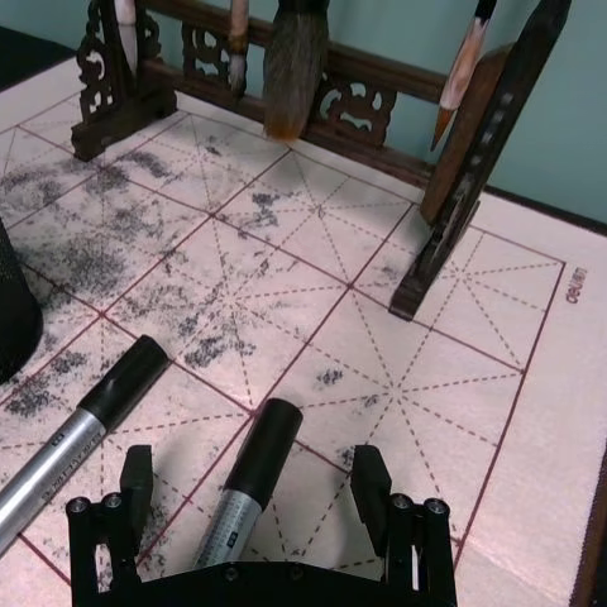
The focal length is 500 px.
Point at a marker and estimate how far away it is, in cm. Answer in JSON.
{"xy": [110, 401], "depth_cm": 21.9}
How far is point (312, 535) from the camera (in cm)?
19.7
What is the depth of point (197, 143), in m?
0.38
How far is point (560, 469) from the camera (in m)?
0.21
